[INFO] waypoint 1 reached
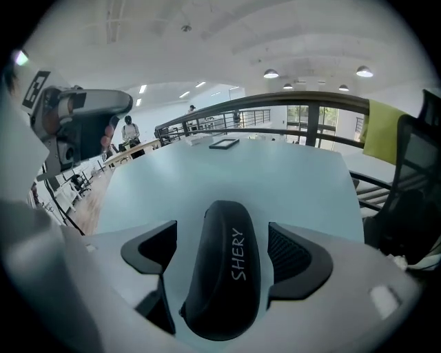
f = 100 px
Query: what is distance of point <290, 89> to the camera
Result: 409.6 cm
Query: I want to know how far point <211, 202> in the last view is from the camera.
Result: 21.8 cm
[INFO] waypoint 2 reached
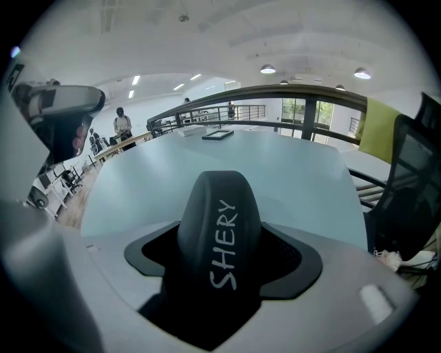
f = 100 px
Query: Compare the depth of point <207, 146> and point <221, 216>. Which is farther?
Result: point <207, 146>
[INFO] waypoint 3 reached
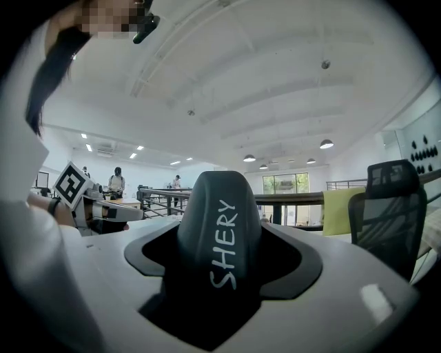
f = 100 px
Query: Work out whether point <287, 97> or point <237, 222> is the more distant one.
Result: point <287, 97>
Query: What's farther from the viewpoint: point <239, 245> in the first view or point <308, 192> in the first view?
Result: point <308, 192> in the first view
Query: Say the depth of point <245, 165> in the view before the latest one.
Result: 26.8 cm
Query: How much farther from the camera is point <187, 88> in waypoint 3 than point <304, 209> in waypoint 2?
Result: 219.4 cm
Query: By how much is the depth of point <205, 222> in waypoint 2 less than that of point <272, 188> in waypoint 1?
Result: 13.5 cm
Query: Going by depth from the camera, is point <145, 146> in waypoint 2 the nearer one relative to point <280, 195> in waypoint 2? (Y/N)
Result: N
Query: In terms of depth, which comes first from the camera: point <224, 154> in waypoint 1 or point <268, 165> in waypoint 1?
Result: point <268, 165> in waypoint 1
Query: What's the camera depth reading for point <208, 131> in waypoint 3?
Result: 458.0 cm
